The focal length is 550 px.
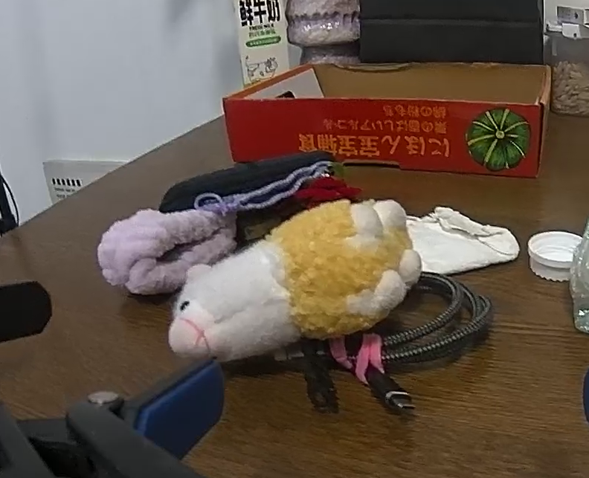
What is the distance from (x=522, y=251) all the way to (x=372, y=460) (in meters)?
0.201

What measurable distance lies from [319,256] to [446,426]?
94 mm

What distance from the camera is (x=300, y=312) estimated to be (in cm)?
23.9

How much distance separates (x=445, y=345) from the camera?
25.7 centimetres

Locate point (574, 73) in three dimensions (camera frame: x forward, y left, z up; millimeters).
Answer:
(634, -359, 221)

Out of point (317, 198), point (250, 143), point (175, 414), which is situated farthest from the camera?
point (250, 143)

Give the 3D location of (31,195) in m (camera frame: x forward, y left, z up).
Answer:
(1.505, 0.786, 0.122)

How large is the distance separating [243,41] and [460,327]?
622 millimetres

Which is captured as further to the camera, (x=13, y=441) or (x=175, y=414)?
(x=175, y=414)

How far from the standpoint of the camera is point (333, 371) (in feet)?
0.891

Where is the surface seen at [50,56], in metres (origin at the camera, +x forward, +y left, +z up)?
(1.241, 0.631, 0.444)

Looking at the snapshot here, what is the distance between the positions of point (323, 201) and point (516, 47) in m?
0.434

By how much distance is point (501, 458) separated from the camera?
0.670 feet

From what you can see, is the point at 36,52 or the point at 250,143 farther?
the point at 36,52

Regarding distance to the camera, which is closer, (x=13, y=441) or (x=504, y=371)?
(x=13, y=441)

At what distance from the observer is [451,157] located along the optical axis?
495 mm

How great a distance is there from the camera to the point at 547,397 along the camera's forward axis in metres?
0.230

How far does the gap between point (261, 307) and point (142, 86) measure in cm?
101.2

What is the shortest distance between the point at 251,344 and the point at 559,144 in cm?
45.7

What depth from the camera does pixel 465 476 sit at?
7.86 inches

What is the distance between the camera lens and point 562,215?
398mm

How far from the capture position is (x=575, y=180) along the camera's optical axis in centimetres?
45.6

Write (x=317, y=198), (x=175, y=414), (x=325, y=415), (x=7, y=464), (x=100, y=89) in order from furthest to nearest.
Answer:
1. (x=100, y=89)
2. (x=317, y=198)
3. (x=325, y=415)
4. (x=175, y=414)
5. (x=7, y=464)
